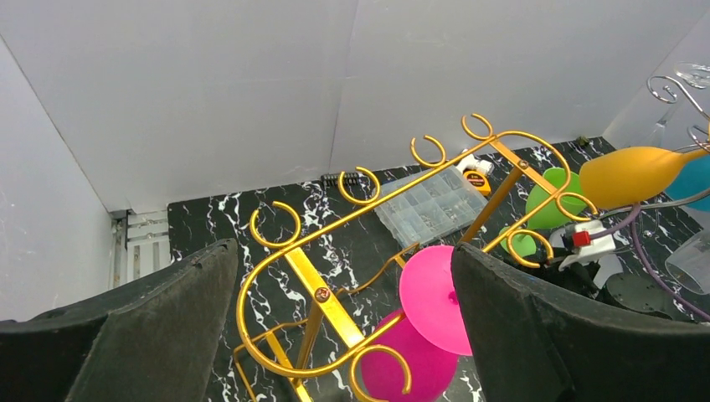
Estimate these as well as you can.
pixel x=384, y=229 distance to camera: 68.3 cm
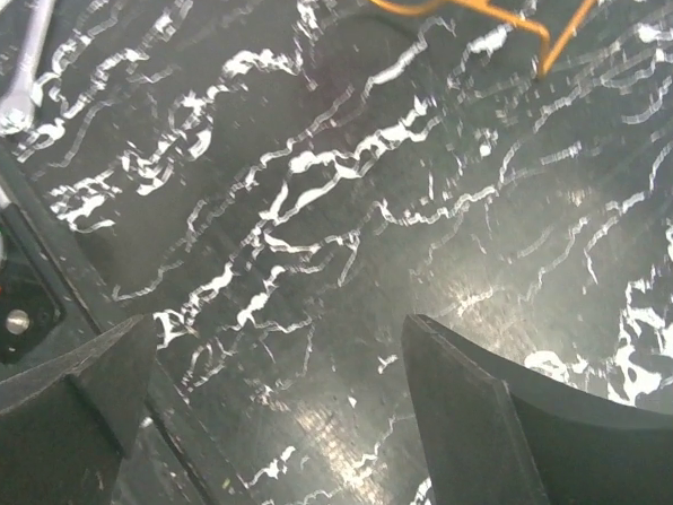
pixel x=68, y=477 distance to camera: 9.0 cm
